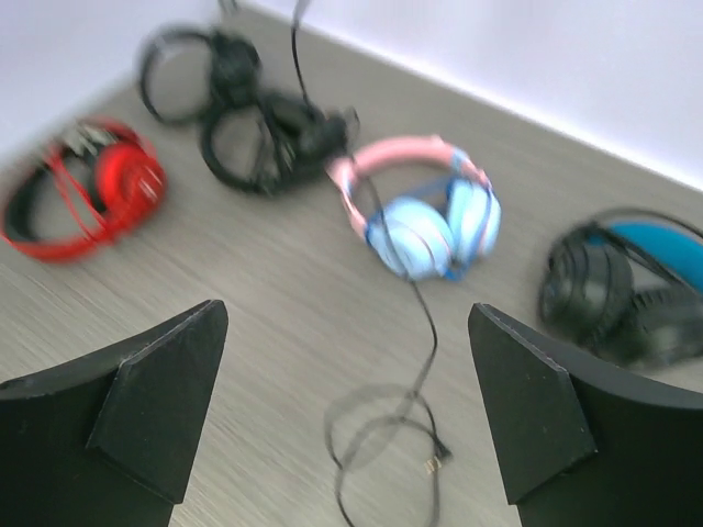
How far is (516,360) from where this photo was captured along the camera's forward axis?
0.356 ft

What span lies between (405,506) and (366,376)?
122mm

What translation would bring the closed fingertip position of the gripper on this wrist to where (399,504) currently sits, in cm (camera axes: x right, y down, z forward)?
(4.4, 19.6, 22.8)

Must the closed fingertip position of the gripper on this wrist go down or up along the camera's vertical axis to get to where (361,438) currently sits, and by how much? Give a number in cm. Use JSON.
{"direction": "down", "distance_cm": 14.8}

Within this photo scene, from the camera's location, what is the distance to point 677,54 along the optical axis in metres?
0.493

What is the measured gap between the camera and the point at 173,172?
578 mm

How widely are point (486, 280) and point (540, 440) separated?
1.365ft

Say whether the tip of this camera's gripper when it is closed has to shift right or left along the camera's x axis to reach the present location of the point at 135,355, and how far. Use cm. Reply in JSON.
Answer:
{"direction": "left", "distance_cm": 4.5}

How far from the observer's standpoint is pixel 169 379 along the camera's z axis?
4.19 inches

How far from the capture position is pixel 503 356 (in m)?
0.119

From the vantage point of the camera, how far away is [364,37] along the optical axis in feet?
2.363

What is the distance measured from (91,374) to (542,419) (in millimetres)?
94

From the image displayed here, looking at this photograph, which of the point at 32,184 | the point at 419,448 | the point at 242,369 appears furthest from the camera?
the point at 32,184

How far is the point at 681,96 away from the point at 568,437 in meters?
0.613

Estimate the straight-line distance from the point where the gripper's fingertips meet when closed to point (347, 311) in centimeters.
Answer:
32.7

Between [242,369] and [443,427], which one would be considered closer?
[443,427]

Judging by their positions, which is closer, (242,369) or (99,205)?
(242,369)

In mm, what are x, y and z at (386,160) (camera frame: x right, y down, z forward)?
(44, -137, 578)

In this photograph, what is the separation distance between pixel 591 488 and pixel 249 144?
1.970ft

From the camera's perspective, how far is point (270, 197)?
0.554 meters

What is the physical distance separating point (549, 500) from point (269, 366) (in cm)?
37.7

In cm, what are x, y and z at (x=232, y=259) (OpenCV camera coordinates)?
(-14.3, -0.4, 50.7)

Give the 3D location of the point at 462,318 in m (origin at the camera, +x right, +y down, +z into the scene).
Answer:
(0.120, 0.061, 0.471)

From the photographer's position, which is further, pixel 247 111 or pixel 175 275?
pixel 247 111

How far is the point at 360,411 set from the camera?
41.9cm

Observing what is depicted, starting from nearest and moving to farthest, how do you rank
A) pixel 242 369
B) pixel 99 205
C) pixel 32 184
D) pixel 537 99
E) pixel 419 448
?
pixel 419 448 < pixel 242 369 < pixel 99 205 < pixel 32 184 < pixel 537 99

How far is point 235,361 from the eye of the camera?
1.456 feet
